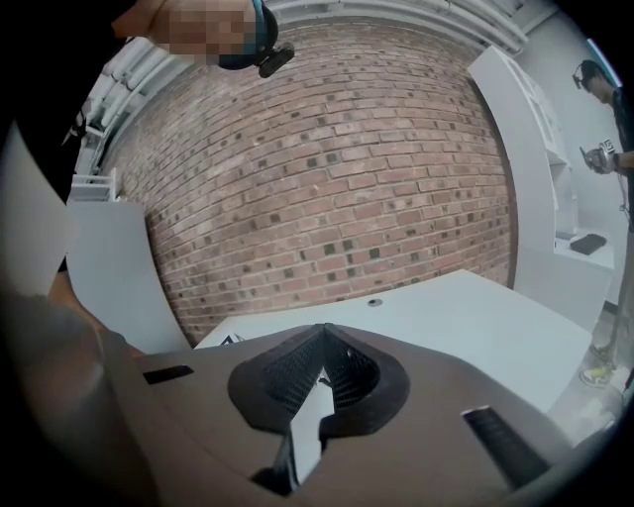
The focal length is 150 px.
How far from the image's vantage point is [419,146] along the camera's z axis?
1.630 feet

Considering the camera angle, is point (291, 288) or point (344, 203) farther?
point (291, 288)

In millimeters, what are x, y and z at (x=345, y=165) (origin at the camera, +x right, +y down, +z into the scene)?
(84, -339, 530)

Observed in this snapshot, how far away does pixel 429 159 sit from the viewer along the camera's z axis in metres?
0.506

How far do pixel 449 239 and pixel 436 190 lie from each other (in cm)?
22.7

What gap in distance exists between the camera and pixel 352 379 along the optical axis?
2.78 inches

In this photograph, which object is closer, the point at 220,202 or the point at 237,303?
the point at 220,202

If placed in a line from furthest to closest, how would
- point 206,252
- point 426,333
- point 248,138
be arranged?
point 206,252
point 248,138
point 426,333

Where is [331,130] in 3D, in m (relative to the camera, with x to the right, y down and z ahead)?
(0.032, -0.495, 0.502)

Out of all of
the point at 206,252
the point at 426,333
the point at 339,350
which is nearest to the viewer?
the point at 339,350

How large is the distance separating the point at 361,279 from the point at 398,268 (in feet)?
0.558

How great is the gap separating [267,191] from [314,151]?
0.807 feet

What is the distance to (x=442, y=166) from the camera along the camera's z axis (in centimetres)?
50.8

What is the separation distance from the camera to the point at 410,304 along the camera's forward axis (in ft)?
1.524

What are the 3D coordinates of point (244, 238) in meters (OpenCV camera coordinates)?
(-0.340, -0.065, 0.597)

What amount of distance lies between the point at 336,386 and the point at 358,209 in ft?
1.836

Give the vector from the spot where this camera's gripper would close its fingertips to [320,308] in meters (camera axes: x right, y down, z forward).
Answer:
(-0.006, 0.179, 0.499)

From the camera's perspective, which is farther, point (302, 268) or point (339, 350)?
point (302, 268)

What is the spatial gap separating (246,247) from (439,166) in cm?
92.1

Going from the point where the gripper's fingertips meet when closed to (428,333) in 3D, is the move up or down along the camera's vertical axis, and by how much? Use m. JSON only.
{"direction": "down", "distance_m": 0.158}

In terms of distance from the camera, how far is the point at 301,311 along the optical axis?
0.613 metres

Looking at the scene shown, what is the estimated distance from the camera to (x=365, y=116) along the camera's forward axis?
48.3 centimetres

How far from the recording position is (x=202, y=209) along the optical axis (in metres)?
0.578

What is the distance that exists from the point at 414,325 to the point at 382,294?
0.727 feet

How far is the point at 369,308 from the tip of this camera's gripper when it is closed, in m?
0.472

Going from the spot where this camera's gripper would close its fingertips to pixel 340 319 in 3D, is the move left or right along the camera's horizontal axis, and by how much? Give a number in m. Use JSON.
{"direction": "right", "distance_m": 0.066}

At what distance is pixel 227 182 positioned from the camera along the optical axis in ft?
1.814
